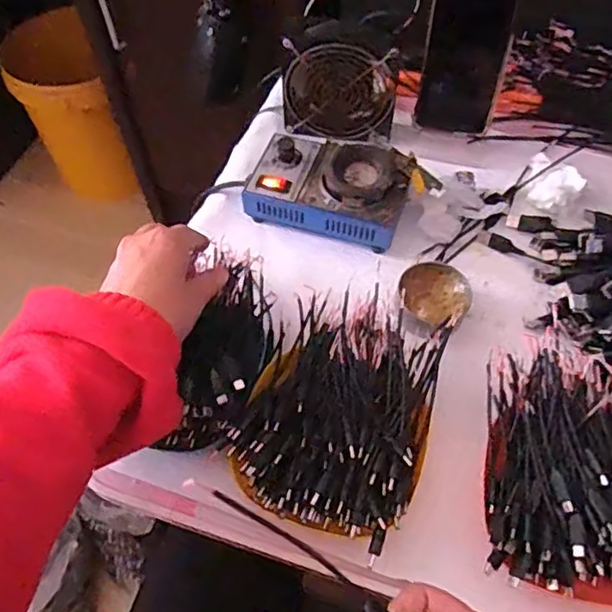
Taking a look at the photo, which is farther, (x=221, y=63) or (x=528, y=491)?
(x=221, y=63)

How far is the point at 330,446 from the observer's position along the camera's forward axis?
1.355ft

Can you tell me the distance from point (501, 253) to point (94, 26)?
0.666 metres

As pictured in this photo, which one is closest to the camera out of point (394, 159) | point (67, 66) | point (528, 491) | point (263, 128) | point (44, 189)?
point (528, 491)

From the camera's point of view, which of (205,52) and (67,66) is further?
(67,66)

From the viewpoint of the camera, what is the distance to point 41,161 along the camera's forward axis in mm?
1377

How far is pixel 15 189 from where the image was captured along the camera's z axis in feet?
4.543

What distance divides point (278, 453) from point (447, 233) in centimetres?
28.1

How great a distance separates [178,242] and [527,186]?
0.375 metres

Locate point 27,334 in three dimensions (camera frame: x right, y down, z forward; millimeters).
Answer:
(-157, 16, 343)

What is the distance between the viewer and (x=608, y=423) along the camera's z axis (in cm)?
43.1

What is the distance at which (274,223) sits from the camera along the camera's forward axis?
599mm

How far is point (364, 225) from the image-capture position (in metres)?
0.568

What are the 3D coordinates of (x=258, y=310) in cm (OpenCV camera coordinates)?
(-4.0, 0.4, 51.0)

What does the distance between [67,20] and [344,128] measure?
809 millimetres

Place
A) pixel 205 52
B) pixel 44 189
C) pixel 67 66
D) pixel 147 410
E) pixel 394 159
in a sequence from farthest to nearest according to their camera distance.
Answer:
pixel 44 189 → pixel 67 66 → pixel 205 52 → pixel 394 159 → pixel 147 410

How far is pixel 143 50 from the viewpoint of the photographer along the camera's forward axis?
88.8 cm

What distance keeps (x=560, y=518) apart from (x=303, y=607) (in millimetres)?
241

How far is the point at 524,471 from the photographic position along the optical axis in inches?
16.39

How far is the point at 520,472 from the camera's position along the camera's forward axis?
420mm

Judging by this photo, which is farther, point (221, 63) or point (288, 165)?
point (221, 63)

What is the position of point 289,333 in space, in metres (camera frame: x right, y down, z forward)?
(-0.015, 0.024, 0.530)

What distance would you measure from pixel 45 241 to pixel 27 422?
1250mm
